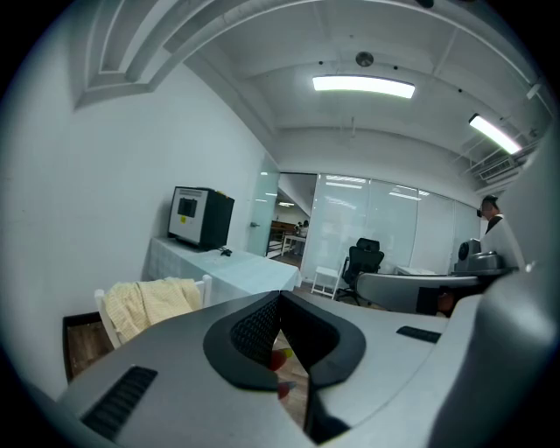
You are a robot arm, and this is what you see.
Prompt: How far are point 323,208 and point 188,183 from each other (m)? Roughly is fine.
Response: 2.31 metres

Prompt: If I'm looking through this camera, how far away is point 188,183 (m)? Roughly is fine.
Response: 1.18 metres

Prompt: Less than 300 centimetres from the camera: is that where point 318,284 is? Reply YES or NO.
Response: YES

